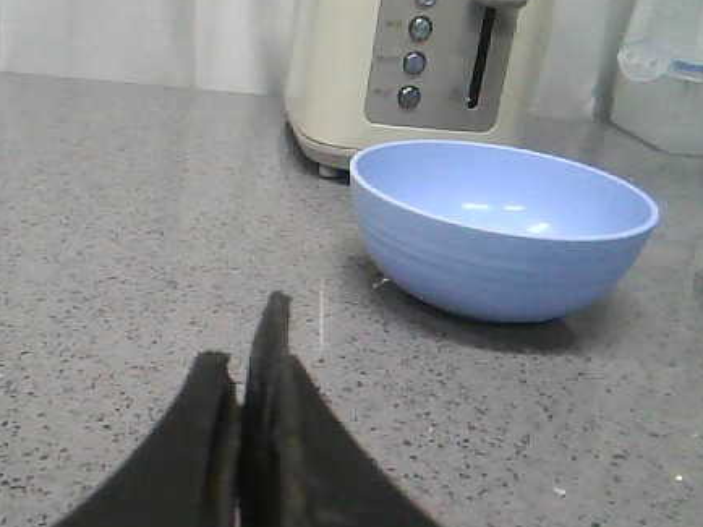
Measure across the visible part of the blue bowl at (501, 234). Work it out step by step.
Actual size: about 11.3 cm
Edges: (355, 210), (636, 257)
Size in pixels = sqrt((636 - 355)^2 + (257 - 210)^2) = 285 px
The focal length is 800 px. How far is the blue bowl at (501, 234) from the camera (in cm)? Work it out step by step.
Distance from the camera = focal length * actual size / size in pixels = 800 * 11.3 / 285 = 31.7 cm
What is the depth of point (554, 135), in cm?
70.0
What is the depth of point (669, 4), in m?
0.733
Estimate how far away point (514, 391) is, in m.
0.304
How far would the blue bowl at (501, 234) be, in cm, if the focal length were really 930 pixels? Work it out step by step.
Distance from the camera = focal length * actual size / size in pixels = 930 * 11.3 / 285 = 36.9 cm
